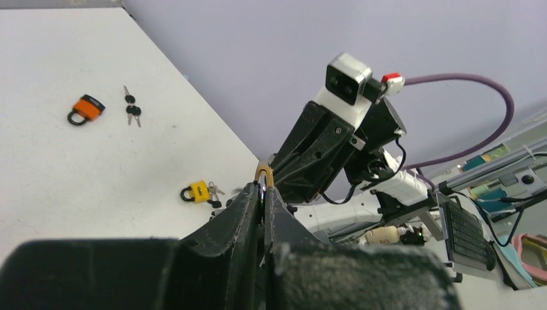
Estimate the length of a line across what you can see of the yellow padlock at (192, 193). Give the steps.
Real size ~ 6.2 cm
Edges: (181, 197), (208, 189)
Apparent size = sqrt((208 - 181)**2 + (197 - 189)**2) = 28 px
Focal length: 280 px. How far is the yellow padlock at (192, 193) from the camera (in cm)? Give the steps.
Depth = focal length * real size / apparent size = 280 * 6.2 / 28 = 62.0 cm
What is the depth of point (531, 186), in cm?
64.5
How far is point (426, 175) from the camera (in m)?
0.865
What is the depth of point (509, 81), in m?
0.689
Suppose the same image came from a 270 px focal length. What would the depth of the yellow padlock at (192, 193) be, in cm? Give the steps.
Depth = focal length * real size / apparent size = 270 * 6.2 / 28 = 59.8 cm
